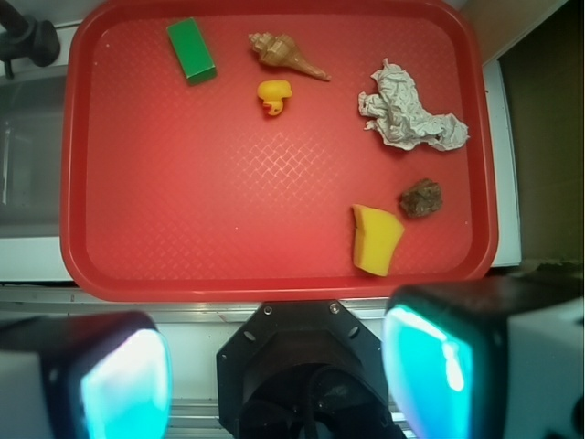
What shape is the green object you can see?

A rectangular block

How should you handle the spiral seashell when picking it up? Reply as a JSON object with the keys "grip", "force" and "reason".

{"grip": "around the wider part of its body", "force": "gentle", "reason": "a shell may chip or crack if squeezed hard"}

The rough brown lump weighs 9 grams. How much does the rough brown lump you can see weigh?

9 grams

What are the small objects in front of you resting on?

A red plastic tray

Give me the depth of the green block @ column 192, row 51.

28.1 cm from the camera.

